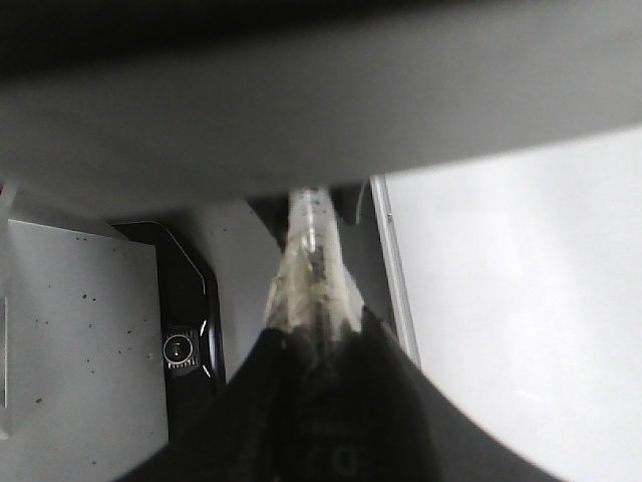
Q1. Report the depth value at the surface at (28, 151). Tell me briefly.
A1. 123 mm or so.

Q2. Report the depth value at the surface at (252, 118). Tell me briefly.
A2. 118 mm or so.

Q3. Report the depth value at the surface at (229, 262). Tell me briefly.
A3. 1112 mm or so.

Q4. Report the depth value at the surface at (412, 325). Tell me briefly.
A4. 408 mm or so.

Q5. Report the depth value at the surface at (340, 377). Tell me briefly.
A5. 107 mm or so.

